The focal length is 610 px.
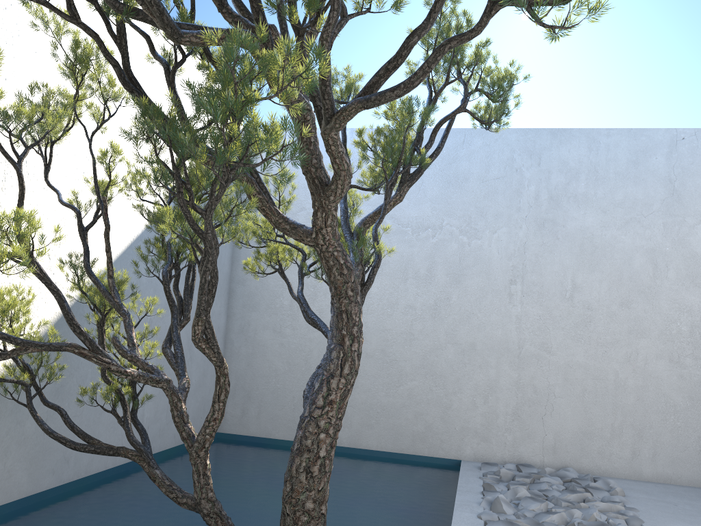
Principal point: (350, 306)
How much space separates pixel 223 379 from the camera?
2187 mm

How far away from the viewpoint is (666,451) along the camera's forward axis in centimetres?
463

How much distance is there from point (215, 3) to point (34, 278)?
1.81m

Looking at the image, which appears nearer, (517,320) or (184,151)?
(184,151)

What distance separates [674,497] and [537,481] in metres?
0.91

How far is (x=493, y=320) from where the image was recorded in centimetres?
495

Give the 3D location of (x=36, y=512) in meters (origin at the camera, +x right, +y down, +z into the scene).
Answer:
(-1.57, 1.03, 3.03)

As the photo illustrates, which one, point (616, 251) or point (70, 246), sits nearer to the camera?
point (70, 246)

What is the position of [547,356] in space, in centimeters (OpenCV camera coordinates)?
(158, 40, 485)

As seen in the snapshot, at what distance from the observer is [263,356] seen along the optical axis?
210 inches

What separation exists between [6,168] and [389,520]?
263 centimetres

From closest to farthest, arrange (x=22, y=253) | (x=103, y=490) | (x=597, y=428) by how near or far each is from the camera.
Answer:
1. (x=22, y=253)
2. (x=103, y=490)
3. (x=597, y=428)

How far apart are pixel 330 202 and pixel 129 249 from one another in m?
2.19

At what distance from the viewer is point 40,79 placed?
304 cm

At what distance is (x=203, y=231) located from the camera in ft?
6.23

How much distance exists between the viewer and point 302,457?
2.10 meters

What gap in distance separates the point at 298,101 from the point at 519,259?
3323mm

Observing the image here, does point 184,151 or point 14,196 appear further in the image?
point 14,196

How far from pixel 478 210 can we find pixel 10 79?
345 cm

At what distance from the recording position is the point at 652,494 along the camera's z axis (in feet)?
13.9

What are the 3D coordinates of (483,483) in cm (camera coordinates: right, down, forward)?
(90, 119, 408)

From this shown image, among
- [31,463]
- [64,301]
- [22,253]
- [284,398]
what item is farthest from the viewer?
[284,398]

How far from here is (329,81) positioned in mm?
1581
